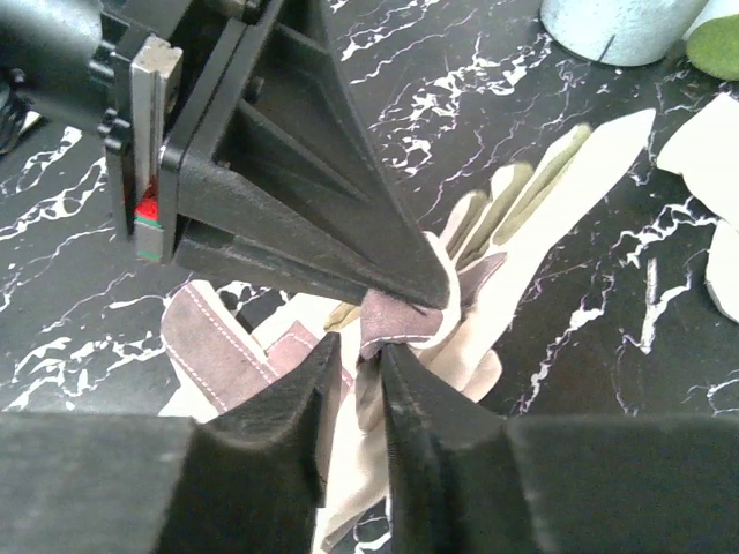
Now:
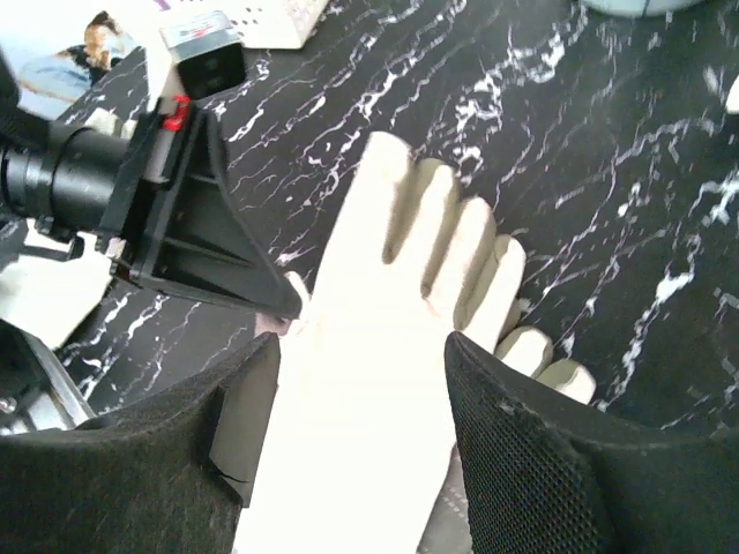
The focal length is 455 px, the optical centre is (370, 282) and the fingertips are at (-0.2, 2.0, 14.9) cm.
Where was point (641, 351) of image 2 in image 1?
[548, 374]
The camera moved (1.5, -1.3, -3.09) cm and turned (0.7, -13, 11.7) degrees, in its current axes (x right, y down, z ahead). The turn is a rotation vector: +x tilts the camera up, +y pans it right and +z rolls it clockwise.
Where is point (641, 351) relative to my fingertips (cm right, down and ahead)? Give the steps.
Same point in image 1: (548, 374)
Lens distortion: small
Without the rotation = (548, 374) rotated by (-0.7, 13, -11.7) degrees = (700, 338)
Shift in x = 700 - 641 = 59 px
Pixels from centre = 700 - 370 = 330 px
Depth = (focal length * move right - pixels from centre * move ahead) / shift = (455 * 1.5 - 330 * (-3.09)) / 59 = (682.5 - (-1019.7)) / 59 = 1702.2 / 59 = 28.9 cm
Right of the camera ~ 17.5 cm
Down from the camera ~ 4.5 cm
From the fingertips = (right, down, depth) - fingertips = (17.5, 4.5, 28.9) - (-0.2, 2.0, 14.9) = (17.7, 2.5, 14.0) cm
Between the fingers? no
